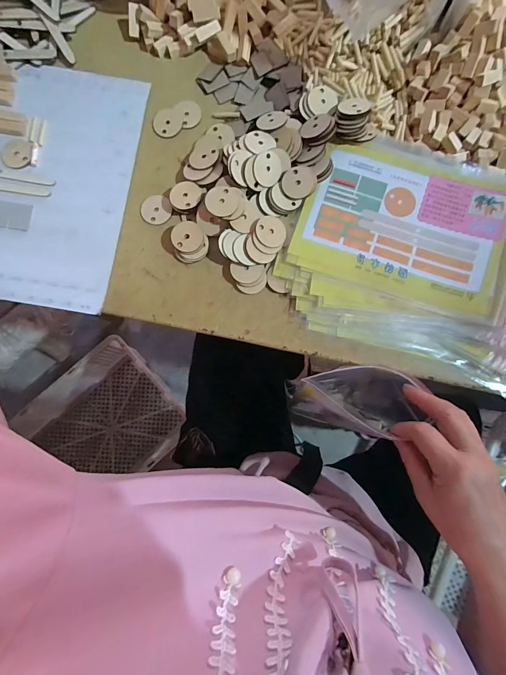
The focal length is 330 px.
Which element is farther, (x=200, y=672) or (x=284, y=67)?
(x=284, y=67)

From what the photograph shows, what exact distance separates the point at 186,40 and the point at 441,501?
0.540m

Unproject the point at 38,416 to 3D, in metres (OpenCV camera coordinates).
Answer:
(-0.593, 0.218, 0.905)

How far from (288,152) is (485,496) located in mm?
372

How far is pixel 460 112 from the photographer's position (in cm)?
36.2

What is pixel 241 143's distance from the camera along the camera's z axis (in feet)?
1.160

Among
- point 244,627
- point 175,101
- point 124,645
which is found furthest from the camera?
point 175,101

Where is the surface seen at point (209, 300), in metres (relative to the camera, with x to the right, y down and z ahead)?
(-0.048, -0.041, 0.358)

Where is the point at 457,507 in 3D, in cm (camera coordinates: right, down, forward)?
(16.5, 13.6, 26.4)

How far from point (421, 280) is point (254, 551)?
0.981ft

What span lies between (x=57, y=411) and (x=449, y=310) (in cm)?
103.3

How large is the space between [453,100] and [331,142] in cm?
14.1

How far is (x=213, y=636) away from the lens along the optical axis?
0.633 ft

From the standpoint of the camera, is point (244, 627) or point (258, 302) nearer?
point (244, 627)

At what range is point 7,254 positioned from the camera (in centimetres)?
36.1

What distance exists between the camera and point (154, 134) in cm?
37.7

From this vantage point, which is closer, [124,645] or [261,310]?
[124,645]

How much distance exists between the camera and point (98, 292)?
0.357 m

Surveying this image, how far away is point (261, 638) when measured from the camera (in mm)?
205

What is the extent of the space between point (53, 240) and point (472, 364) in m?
0.473

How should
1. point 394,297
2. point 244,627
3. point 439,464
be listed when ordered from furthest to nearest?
1. point 394,297
2. point 439,464
3. point 244,627

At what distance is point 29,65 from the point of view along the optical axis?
1.260ft

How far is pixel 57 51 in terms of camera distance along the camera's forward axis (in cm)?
38.7
